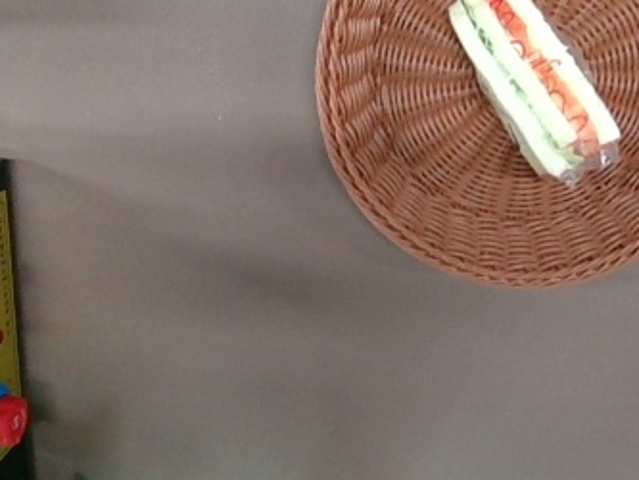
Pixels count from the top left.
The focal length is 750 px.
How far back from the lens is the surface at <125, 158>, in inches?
23.6 in.

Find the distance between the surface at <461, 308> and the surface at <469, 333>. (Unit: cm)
2.4 cm.

